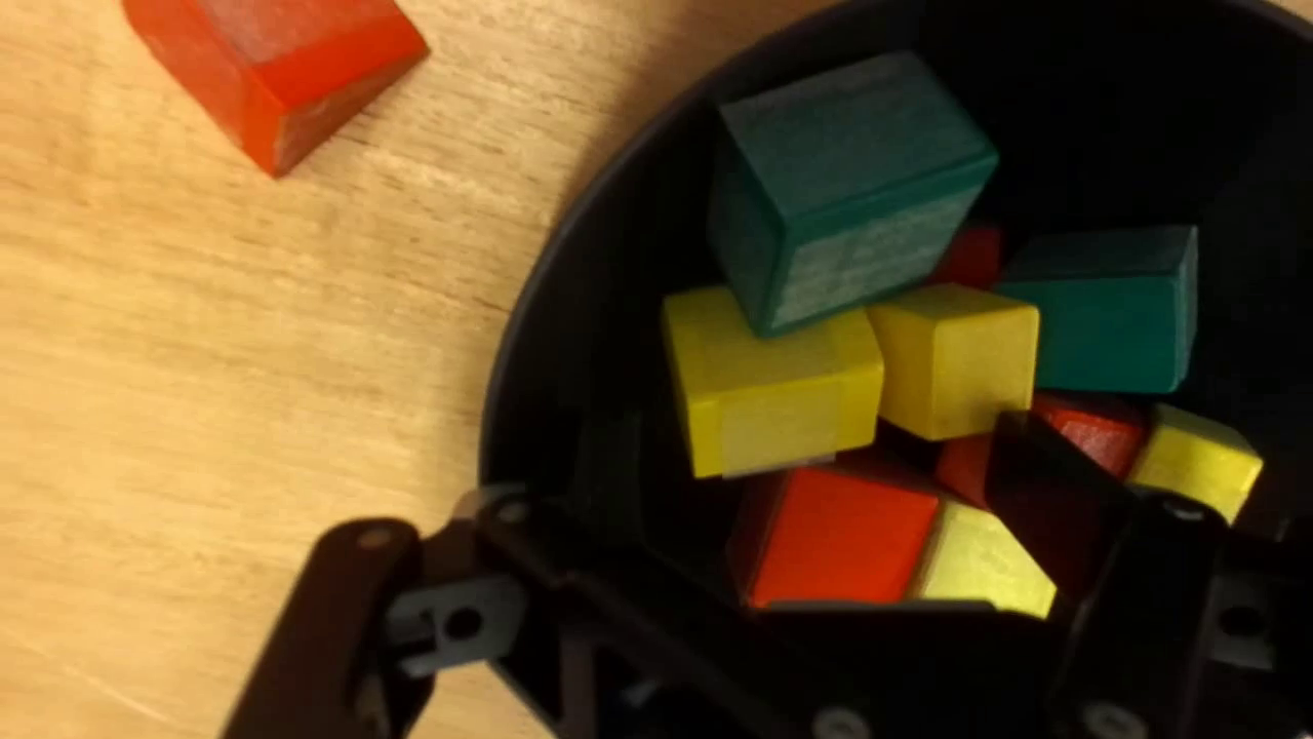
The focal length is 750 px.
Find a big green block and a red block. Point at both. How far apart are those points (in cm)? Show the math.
Big green block: pixel (851, 196), depth ≈ 12.3 cm
Red block: pixel (851, 540), depth ≈ 17.4 cm
Offset across the image ≈ 6.9 cm
Depth offset = 17.4 - 12.3 = 5.1 cm
Total distance = sqrt(offset across the image^2 + depth offset^2) = sqrt(6.9^2 + 5.1^2) = 8.6 cm
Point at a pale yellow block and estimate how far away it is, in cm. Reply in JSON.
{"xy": [986, 564], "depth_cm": 17.5}
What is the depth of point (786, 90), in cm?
13.3
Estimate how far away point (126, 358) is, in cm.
17.7
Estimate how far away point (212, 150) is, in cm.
16.5
